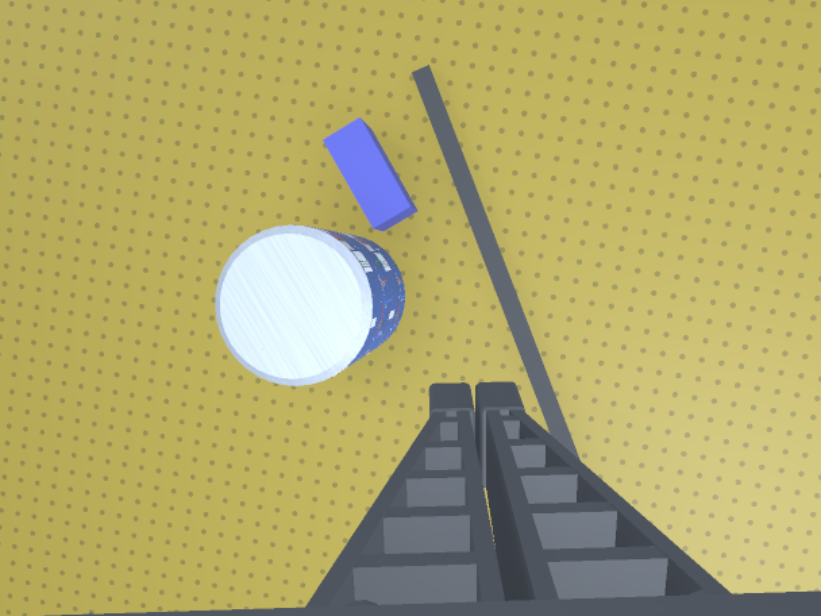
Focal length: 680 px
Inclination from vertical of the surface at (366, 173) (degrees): 90
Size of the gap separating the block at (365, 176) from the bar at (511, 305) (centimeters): 2.6
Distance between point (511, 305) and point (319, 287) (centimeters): 13.7
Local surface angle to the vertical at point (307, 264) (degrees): 90
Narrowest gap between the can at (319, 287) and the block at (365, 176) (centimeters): 0.8
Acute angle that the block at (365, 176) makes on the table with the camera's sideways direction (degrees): 60
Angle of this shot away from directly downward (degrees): 9
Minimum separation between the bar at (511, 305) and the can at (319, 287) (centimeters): 4.9
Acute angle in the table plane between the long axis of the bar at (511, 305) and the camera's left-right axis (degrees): 68
